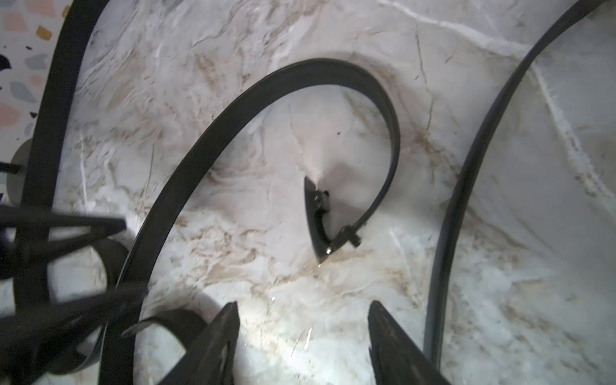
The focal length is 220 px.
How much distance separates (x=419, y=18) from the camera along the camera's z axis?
20.7 cm

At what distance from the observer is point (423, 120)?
19.3cm

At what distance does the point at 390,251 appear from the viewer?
0.186 metres

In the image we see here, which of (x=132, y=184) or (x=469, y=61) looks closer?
(x=469, y=61)

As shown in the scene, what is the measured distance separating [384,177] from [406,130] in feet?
0.145

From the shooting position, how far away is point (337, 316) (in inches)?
7.54

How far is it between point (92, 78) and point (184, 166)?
30.7 centimetres

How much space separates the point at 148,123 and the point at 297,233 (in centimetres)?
26.9

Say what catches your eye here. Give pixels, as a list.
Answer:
- buckle [316,219]

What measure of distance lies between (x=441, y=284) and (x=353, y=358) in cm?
9.3

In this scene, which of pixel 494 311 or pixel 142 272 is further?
pixel 142 272

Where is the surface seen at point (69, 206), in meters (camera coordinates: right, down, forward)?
(-0.369, 0.022, 0.339)

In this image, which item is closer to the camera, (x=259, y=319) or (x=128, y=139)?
(x=259, y=319)

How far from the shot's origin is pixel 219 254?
239mm

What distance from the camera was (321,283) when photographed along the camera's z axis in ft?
0.657

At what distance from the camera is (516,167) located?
16.6 cm

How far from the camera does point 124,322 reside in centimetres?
24.8

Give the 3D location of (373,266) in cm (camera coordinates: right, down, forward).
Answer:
(6.1, 6.1, 18.8)
